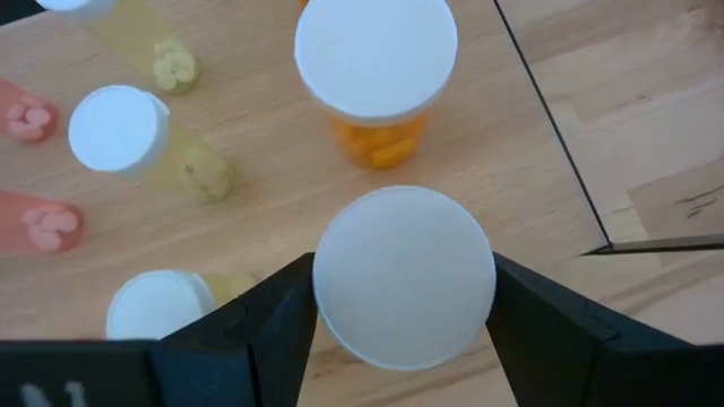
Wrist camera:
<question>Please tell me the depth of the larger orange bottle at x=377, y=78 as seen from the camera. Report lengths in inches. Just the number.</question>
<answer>4.2</answer>
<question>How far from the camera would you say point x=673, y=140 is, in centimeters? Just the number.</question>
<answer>20.6</answer>
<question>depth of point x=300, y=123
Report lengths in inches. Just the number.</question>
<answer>6.7</answer>
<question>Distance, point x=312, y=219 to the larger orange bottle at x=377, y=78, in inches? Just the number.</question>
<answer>3.0</answer>
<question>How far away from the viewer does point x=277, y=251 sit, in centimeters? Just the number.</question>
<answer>16.3</answer>
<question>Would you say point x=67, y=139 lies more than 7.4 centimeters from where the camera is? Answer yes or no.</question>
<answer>Yes.</answer>
